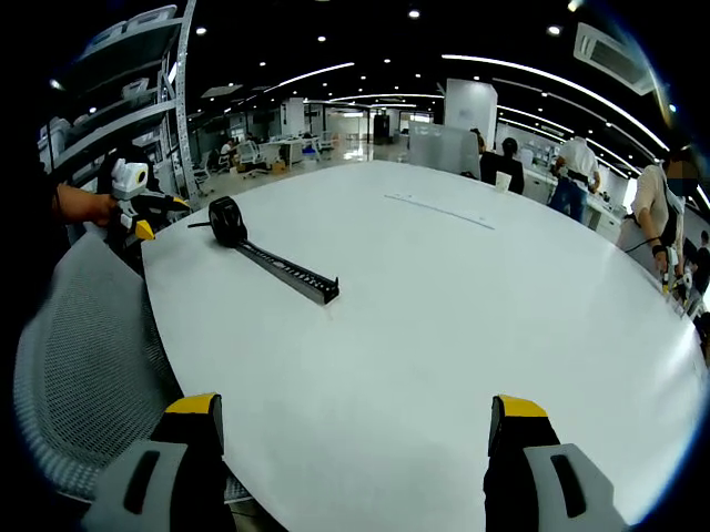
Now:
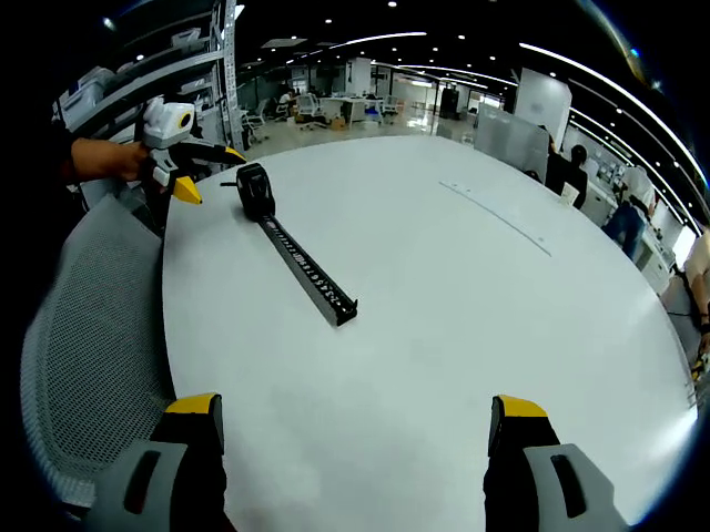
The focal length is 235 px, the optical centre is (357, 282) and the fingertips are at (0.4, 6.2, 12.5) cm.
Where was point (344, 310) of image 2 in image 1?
[328, 289]
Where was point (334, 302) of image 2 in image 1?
[318, 286]
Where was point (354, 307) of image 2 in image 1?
[335, 286]
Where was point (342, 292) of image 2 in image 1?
[322, 277]
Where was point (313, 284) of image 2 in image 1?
[297, 279]
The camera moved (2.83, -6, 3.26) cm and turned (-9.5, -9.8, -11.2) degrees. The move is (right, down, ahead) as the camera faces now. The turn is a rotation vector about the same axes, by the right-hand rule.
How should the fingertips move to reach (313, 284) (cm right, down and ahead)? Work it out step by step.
Match in image 1: (297, 279)
Lens distortion: small
Corrected for the turn = (297, 279) rotated by (9.5, 9.8, 11.2) degrees = (343, 233)
Parallax in y = 233 - 284 = -51 px
Pixels from centre = 233 - 282 = -49 px
Depth = (focal length * move down - pixels from centre * move ahead) / parallax = (235 * (-6) - (-49) * 3.26) / (-51) = (-1410 - (-159.74)) / (-51) = -1250.26 / (-51) = 24.5 cm
Right of the camera = (x - centre x) * depth / focal length = (313 - 357) * 24.5 / 235 = -4.6 cm
Down from the camera = (y - centre y) * depth / focal length = (284 - 282) * 24.5 / 235 = 0.2 cm
Offset = (right, down, depth) - fingertips = (-4.6, 0.2, 24.5) - (0.4, 6.2, 12.5) = (-5.0, -6.0, 12.0) cm
Between the fingers? no
